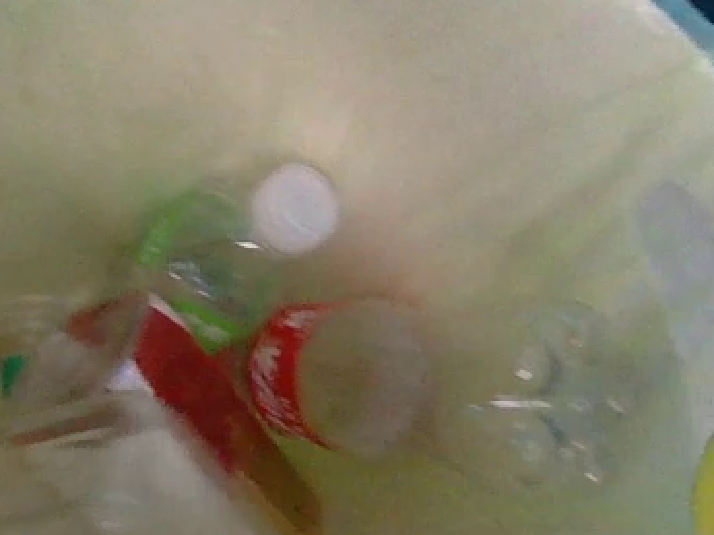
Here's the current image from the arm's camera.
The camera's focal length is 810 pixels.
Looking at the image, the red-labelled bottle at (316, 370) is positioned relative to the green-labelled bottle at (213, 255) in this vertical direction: down.
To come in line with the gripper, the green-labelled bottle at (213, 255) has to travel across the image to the right.
